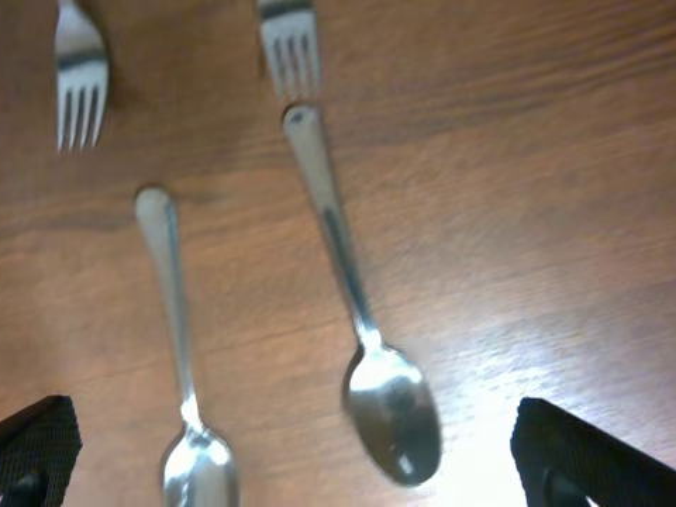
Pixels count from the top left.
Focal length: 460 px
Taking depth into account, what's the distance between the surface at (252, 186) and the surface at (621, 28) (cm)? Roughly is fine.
That's roughly 19cm.

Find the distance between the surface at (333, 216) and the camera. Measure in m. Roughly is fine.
I'd say 0.23m.

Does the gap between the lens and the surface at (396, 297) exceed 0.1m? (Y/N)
Y

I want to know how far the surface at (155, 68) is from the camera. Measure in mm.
Around 215mm.

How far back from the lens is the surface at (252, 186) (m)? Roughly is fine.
About 0.22m from the camera.

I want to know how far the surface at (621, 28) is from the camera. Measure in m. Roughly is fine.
0.23m or so.

